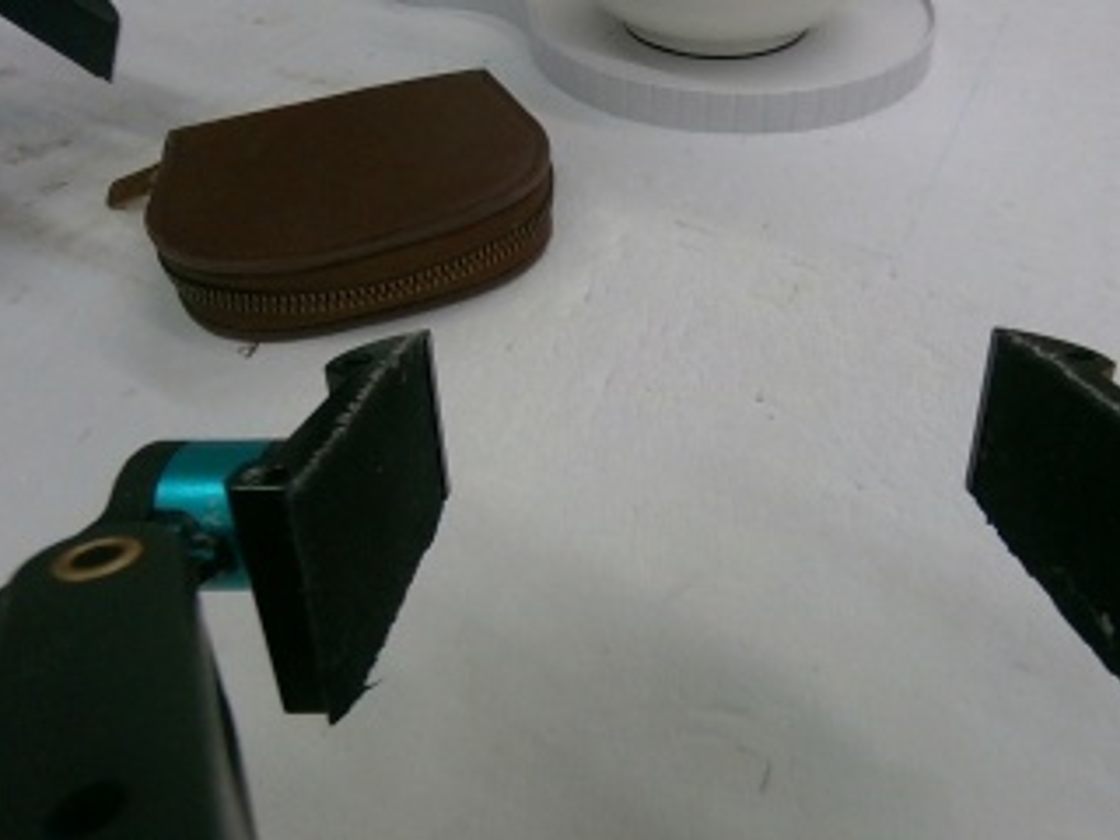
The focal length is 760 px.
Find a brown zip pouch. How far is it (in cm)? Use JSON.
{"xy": [351, 204], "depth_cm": 19.2}
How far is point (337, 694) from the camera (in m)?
0.08
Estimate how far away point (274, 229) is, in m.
0.18
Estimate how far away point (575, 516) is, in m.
0.16
